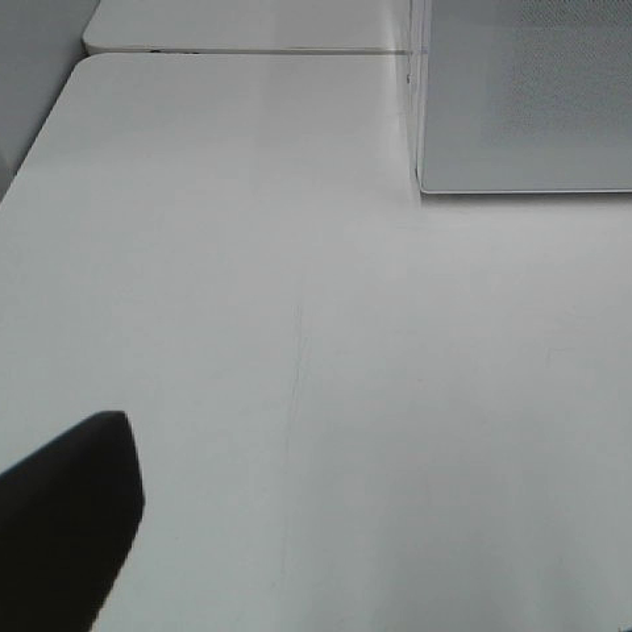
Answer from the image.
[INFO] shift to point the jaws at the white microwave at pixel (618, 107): 15.8 cm right; 2.7 cm up
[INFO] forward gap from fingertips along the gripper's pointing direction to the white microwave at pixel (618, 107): 37.9 cm
